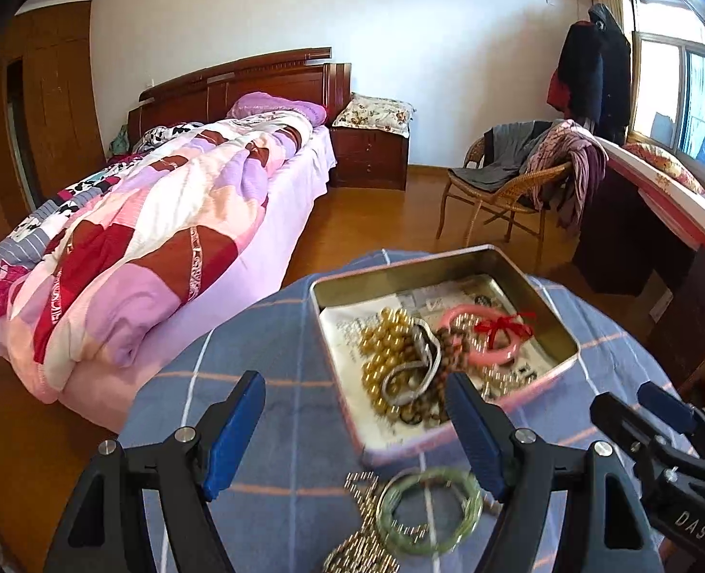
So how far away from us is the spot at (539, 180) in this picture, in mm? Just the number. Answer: 822
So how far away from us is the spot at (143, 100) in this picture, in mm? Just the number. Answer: 1760
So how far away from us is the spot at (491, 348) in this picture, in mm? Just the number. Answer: 228
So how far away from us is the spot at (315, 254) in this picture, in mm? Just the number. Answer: 1450
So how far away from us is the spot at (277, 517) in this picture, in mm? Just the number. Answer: 146
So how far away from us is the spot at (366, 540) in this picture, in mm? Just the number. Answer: 133
